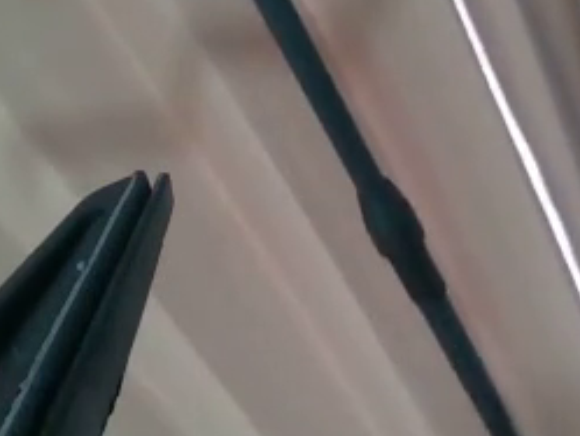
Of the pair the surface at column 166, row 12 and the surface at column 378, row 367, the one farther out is the surface at column 378, row 367.
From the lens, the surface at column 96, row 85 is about 613 mm away.
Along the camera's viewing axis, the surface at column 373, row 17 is 592 mm out.
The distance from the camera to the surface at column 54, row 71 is 609 mm.
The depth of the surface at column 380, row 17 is 593 mm.
